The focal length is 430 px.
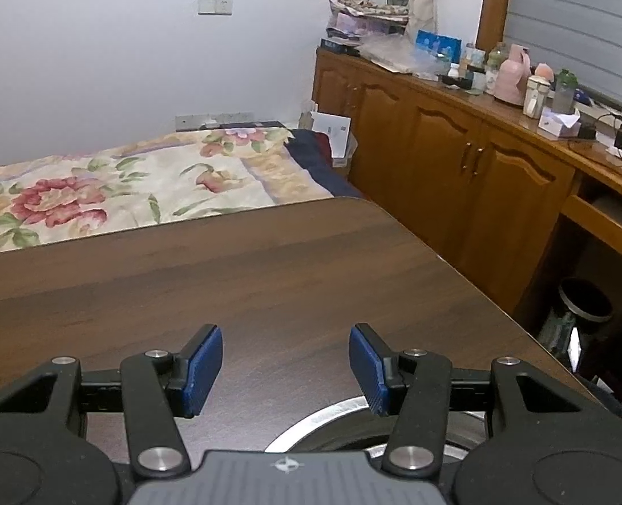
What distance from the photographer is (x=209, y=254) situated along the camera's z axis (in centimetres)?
39.6

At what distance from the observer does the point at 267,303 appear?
13.76 inches

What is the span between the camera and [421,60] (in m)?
1.70

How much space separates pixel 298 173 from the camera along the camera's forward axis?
3.923 feet

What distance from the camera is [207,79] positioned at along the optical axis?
1897mm

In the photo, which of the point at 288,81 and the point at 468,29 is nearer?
the point at 468,29

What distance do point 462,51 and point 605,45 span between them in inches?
26.80

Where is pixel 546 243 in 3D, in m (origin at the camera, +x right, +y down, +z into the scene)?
(0.725, -0.020, 1.162)

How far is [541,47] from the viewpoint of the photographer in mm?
1433

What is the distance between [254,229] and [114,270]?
0.496 feet

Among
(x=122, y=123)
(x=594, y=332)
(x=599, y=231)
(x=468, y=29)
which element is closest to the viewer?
(x=599, y=231)

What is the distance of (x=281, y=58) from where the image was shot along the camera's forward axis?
2.01 metres

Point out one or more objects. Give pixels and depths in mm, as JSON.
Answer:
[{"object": "flowered blanket", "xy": [58, 200], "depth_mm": 924}, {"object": "dark wooden table", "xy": [172, 285], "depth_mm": 351}, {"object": "round steel dish", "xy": [326, 416], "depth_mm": 199}, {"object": "waste bin", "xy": [583, 302], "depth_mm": 1267}]

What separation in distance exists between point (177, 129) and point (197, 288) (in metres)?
1.83

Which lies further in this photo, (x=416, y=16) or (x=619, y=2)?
(x=416, y=16)

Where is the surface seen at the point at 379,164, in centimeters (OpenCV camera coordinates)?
(30.4, -38.6, 182.6)

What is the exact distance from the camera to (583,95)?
126.5 cm

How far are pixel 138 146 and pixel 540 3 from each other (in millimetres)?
1676
